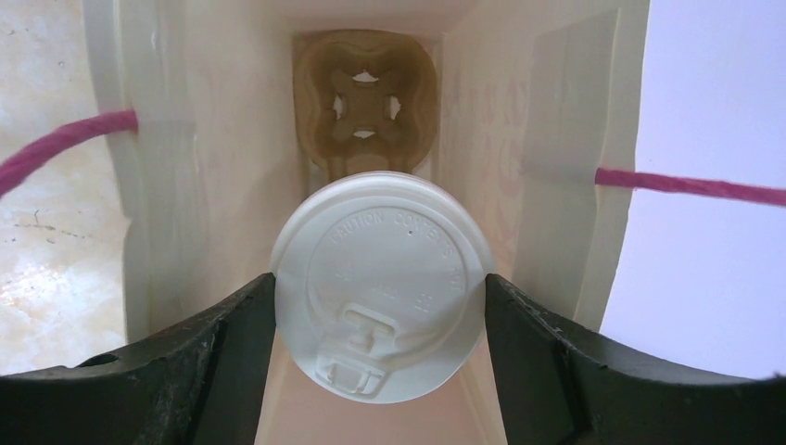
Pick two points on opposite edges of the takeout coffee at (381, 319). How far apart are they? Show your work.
Real size ≈ 8.3 cm
Endpoints: (381, 171), (381, 403)
Size in the image = 403 - 171 = 232 px
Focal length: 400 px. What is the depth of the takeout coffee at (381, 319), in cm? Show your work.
Depth = focal length · real size / size in the image = 400 · 8.3 / 232 = 14.3 cm
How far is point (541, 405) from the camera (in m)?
0.092
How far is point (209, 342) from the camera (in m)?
0.087
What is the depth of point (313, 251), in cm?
14.0
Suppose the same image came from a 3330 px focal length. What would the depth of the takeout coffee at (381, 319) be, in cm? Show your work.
Depth = focal length · real size / size in the image = 3330 · 8.3 / 232 = 119.1 cm
